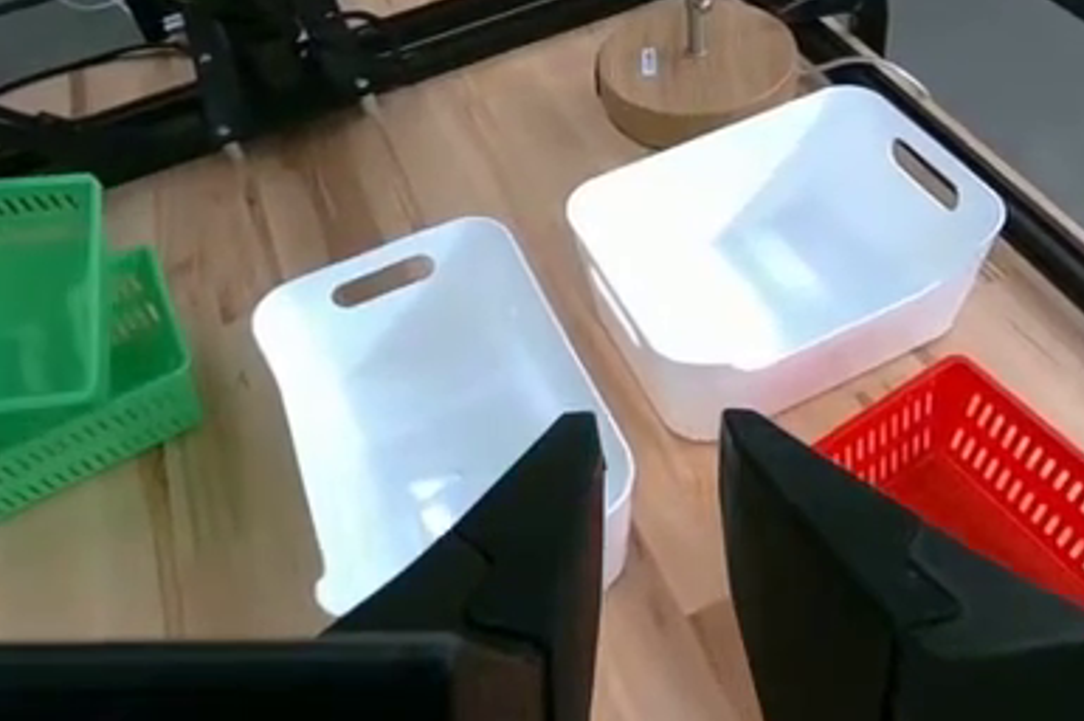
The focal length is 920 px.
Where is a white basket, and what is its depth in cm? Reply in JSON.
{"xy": [778, 257], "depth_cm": 55.4}
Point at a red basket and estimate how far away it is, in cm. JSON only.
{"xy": [947, 446], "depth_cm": 44.9}
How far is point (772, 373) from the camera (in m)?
0.442
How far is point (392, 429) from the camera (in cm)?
49.8
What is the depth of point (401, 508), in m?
0.467
